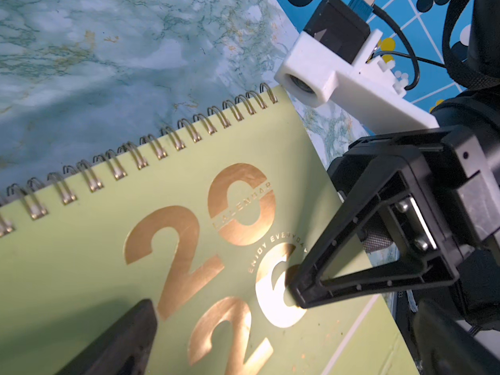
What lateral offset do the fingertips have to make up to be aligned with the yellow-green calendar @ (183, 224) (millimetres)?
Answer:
Left: 45 millimetres.
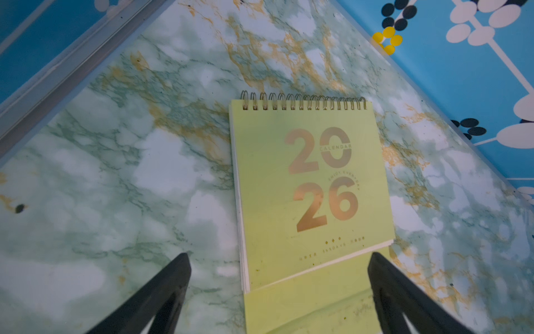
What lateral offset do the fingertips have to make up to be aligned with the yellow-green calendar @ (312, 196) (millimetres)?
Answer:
Right: 35 millimetres.
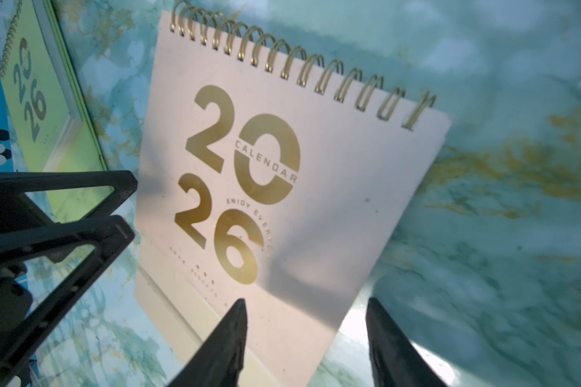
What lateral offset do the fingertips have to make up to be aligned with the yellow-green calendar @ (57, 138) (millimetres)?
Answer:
Left: 229 millimetres.
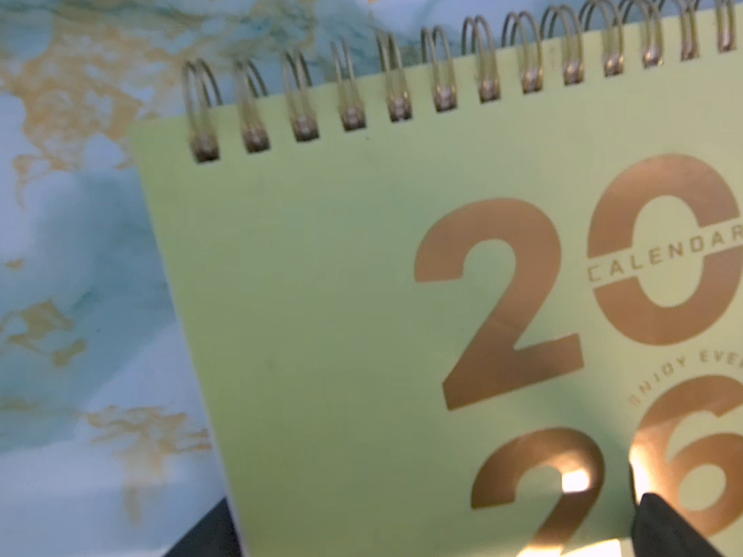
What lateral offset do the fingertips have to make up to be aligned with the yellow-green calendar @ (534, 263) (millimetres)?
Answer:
Right: 21 millimetres.
